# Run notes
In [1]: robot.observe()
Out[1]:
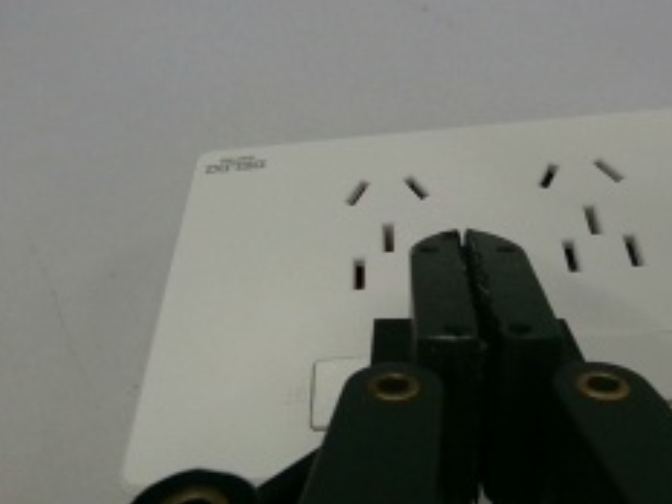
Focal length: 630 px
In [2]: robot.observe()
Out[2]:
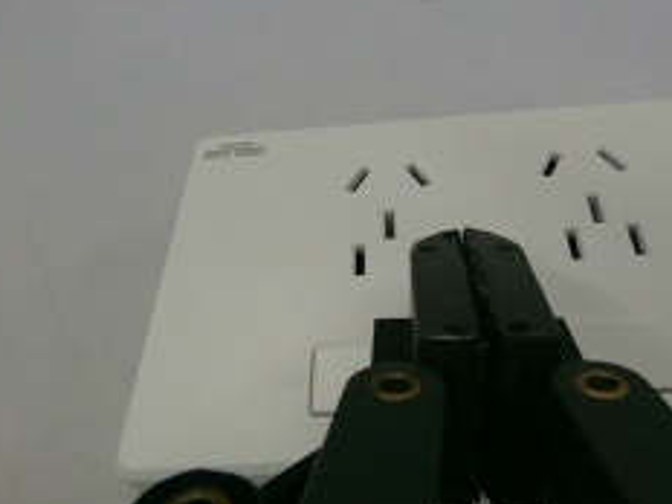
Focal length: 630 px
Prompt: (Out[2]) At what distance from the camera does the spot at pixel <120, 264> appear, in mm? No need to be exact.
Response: 172 mm

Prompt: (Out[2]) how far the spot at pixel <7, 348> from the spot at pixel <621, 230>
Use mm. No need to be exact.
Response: 145 mm

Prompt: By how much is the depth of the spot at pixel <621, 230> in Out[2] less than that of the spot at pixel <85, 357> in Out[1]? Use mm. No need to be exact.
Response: 38 mm

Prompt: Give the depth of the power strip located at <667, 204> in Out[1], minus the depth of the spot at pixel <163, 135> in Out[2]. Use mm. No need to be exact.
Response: -77 mm

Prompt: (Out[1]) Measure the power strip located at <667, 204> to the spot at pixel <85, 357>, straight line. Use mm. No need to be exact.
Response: 140 mm

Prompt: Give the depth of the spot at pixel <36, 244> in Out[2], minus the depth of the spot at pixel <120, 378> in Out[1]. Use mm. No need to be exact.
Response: 28 mm

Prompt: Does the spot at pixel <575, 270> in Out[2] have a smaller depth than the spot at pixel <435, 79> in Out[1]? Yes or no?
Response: yes

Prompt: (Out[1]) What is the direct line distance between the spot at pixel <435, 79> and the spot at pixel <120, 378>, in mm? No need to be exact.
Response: 130 mm

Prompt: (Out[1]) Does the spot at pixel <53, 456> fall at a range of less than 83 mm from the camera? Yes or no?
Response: no

